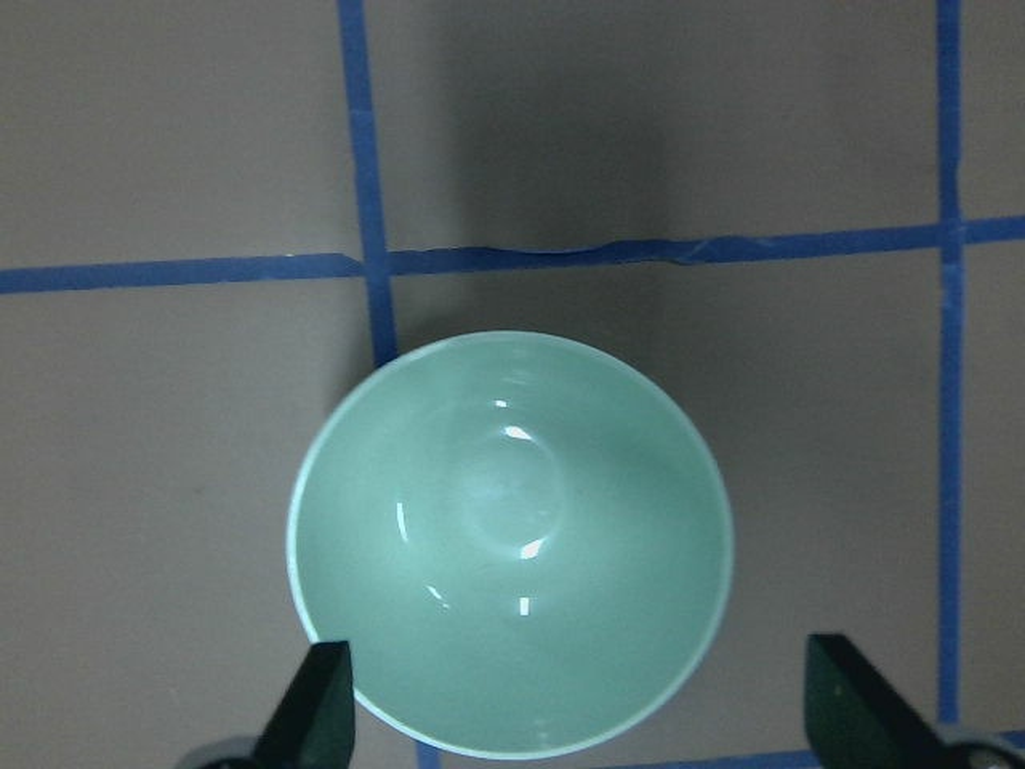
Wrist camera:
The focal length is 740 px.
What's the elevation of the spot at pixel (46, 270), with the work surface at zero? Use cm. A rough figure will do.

It's 0 cm up.

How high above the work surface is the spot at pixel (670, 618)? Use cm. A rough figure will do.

It's 5 cm up.

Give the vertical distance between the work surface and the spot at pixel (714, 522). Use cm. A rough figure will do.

It's 7 cm up.

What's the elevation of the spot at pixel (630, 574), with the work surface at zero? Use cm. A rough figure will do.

Its height is 3 cm.

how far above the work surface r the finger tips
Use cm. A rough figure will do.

I'd estimate 16 cm.

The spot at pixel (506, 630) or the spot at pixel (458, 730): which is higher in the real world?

The spot at pixel (458, 730) is higher.

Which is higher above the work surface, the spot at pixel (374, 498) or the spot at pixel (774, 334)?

The spot at pixel (374, 498) is higher.

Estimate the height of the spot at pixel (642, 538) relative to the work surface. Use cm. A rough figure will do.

It's 3 cm up.

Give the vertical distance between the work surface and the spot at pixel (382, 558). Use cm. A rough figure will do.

Its height is 3 cm.

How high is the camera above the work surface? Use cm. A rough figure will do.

The camera is at 30 cm.

